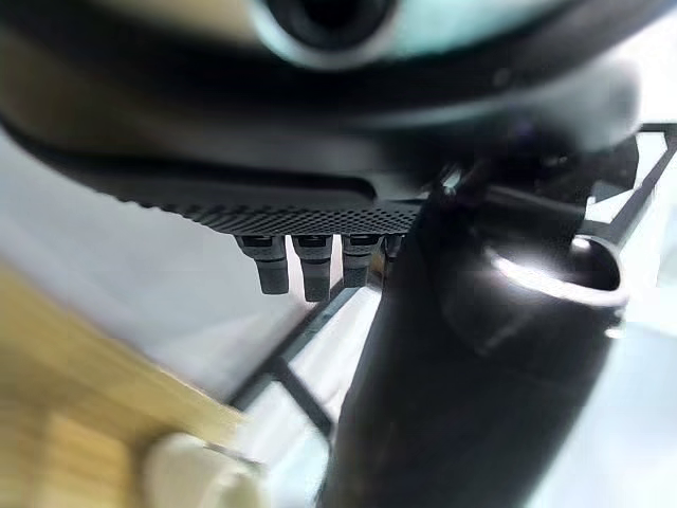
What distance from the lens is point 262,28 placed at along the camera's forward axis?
0.038 m

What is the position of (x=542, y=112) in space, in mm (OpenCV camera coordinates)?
(27, -22, 47)

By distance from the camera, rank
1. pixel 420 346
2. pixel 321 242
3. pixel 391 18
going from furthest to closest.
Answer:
pixel 321 242 > pixel 420 346 > pixel 391 18

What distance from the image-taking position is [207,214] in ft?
0.239

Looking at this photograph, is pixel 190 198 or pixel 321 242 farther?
pixel 321 242

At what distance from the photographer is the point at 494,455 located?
2.40 inches

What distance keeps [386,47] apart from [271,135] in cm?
2.0

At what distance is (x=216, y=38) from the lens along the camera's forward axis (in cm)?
3.9

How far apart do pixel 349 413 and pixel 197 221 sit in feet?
0.191

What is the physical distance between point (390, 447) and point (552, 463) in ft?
0.100

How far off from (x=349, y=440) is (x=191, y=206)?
0.061 meters

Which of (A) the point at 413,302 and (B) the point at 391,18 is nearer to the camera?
(B) the point at 391,18

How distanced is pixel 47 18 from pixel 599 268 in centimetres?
9.0

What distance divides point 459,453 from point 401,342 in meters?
0.024

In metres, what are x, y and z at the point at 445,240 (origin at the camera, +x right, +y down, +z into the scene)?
(0.017, -0.005, 0.057)

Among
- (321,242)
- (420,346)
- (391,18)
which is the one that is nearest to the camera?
(391,18)

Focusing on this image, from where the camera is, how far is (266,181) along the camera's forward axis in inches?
2.26

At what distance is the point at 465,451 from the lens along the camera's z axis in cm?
6.2

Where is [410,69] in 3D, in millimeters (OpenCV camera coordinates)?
(8, -26, 42)

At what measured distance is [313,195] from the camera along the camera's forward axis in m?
0.061

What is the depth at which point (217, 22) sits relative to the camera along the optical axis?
0.124ft

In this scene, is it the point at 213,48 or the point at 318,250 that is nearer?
the point at 213,48

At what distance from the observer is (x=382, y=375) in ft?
0.215
